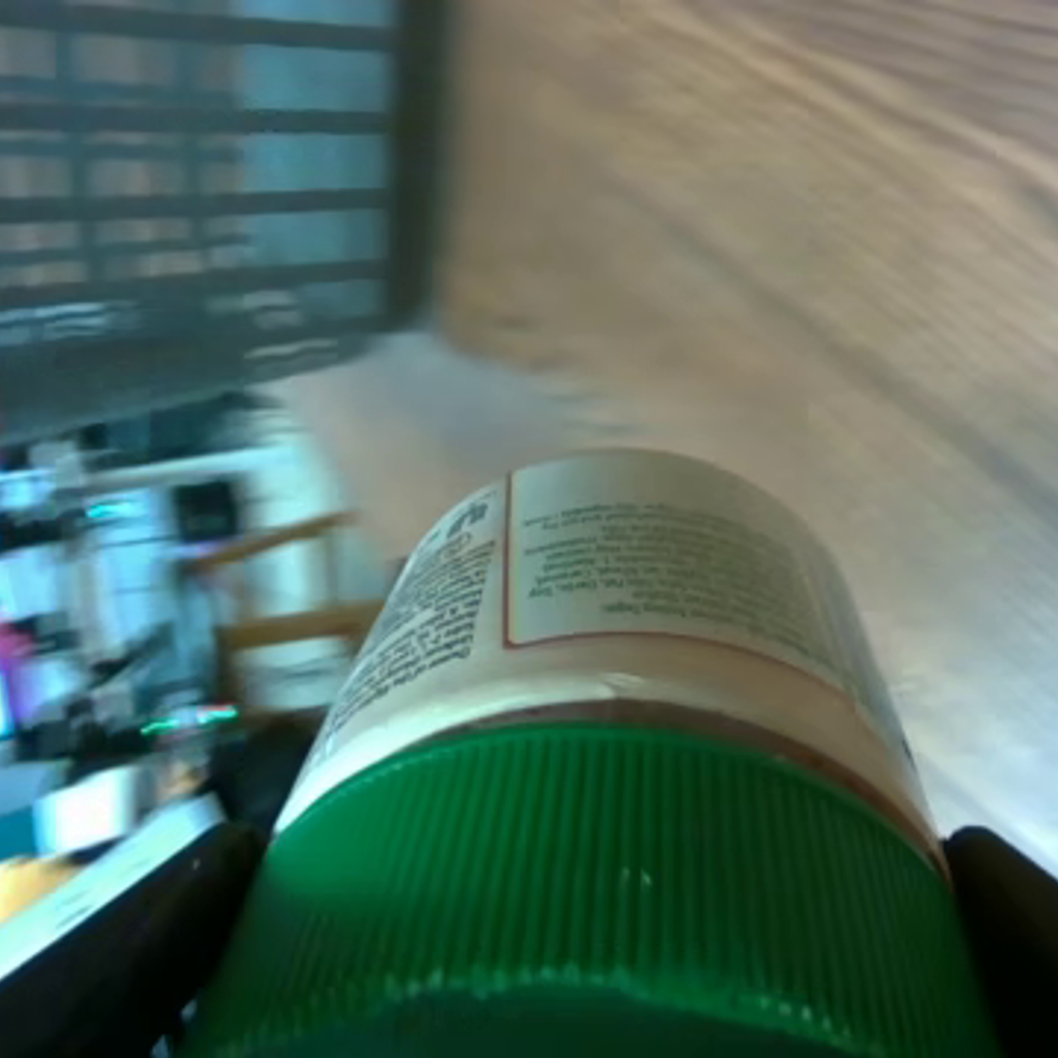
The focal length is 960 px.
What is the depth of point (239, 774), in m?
0.446
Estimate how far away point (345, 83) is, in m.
0.438
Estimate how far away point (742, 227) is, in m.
0.334
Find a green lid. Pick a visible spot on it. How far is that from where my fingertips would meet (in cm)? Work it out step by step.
Where the fingertips would meet: at (609, 874), depth: about 9.5 cm
Green lid: at (565, 886), depth: about 6.4 cm
Ahead = object depth - fingertip depth = 6.4 - 9.5 = -3.1 cm
Right of the fingertips: about -0.3 cm
Down from the fingertips: about -1.1 cm
Total distance = sqrt(ahead^2 + right^2 + down^2) = sqrt((-3.1)^2 + (-0.3)^2 + (-1.1)^2) = 3.3 cm
